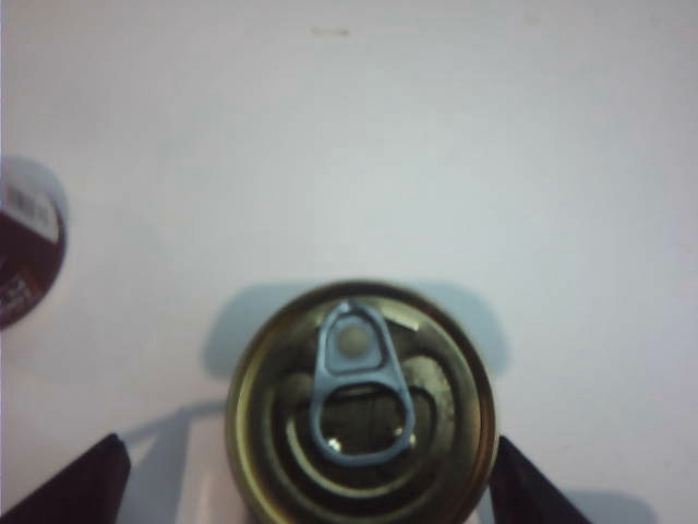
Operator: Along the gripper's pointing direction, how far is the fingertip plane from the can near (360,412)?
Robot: ~0.8 cm.
